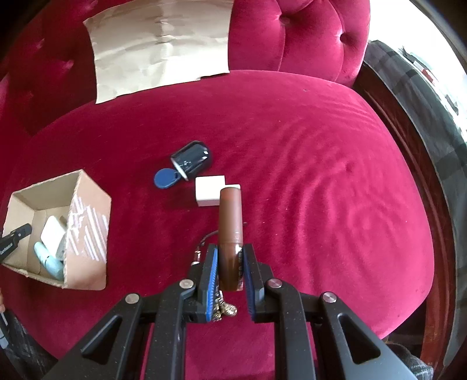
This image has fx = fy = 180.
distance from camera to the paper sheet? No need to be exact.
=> Roughly 28 centimeters.
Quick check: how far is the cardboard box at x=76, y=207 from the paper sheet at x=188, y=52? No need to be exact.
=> Around 37 centimeters, point to point.
